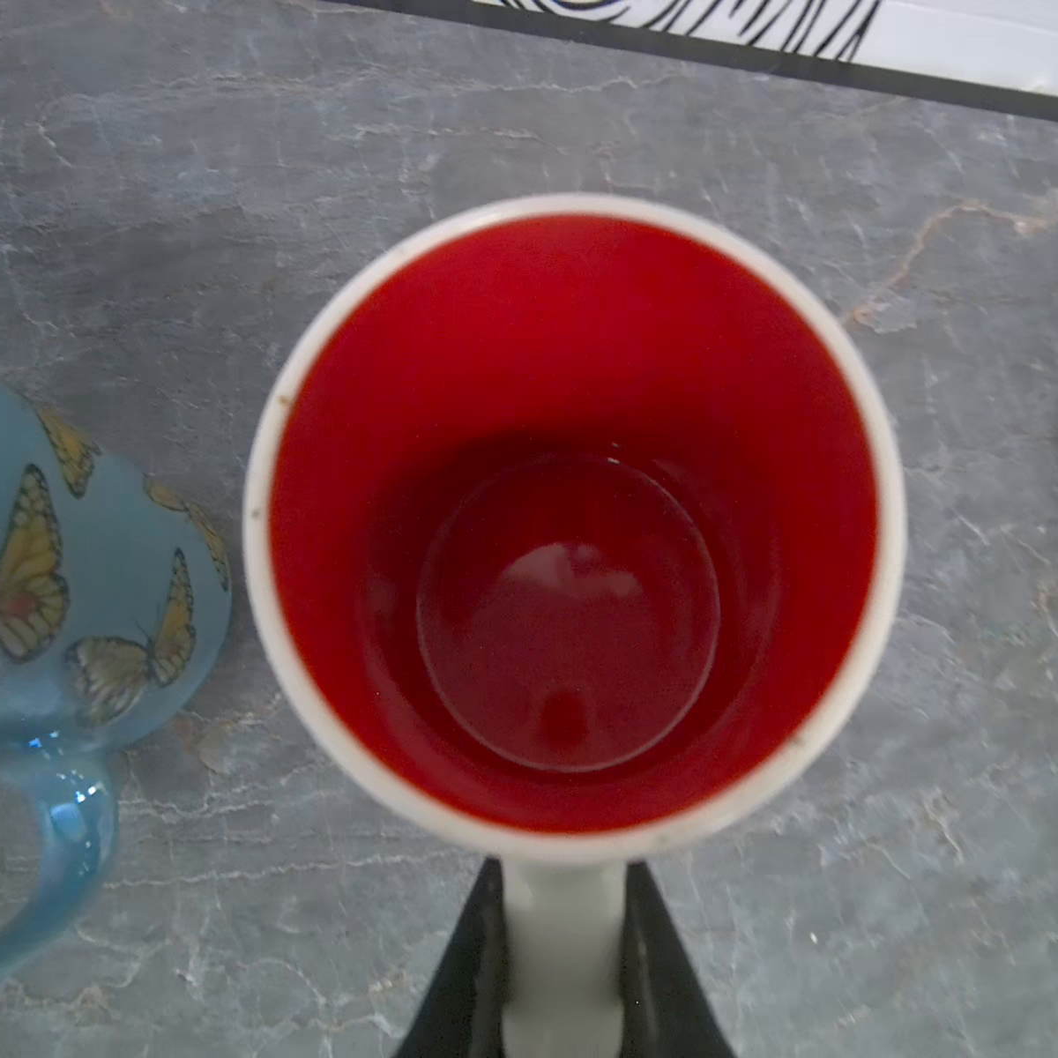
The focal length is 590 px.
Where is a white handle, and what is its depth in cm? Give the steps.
Position in the image: (562, 1016)
Edge pixels: (509, 959), (619, 959)
Span in the image = 619 - 509 = 110 px
Real span ≈ 1.3 cm
Distance from the camera = focal length × real span / span in the image = 590 × 1.3 / 110 = 7.0 cm
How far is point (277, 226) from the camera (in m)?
0.239
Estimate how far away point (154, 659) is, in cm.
16.1
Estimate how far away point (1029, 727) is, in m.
0.216
